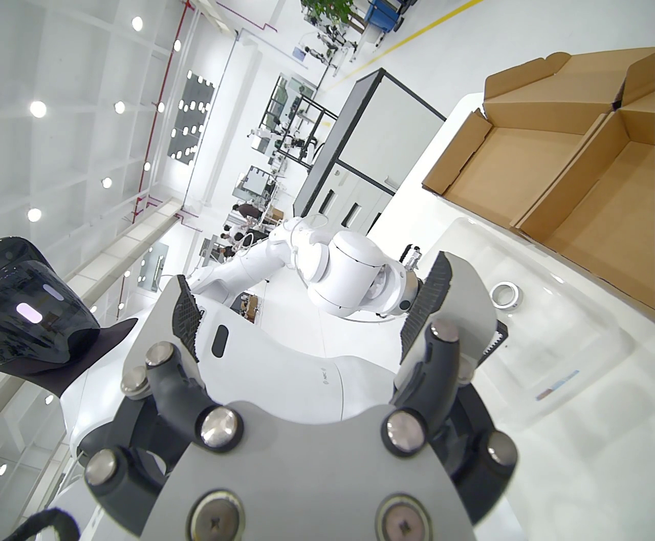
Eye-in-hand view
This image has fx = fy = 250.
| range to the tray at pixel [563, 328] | 32 cm |
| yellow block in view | N |
